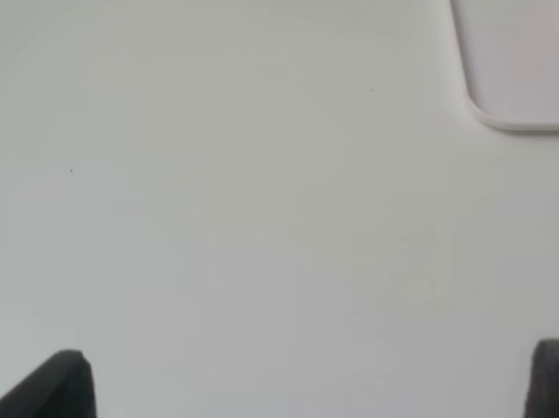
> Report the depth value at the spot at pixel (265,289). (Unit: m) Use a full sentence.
From the lens, the spot at pixel (265,289) is about 0.406 m away.
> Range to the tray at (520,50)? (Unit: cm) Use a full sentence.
The depth of the tray at (520,50) is 53.9 cm.
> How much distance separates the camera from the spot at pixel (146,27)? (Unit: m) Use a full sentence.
Seen from the camera, the spot at pixel (146,27) lies at a depth of 0.556 m.
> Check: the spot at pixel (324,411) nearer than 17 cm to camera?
No
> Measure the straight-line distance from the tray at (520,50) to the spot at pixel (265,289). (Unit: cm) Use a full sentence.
The distance of the tray at (520,50) from the spot at pixel (265,289) is about 28.8 cm.
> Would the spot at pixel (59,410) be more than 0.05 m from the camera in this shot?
Yes
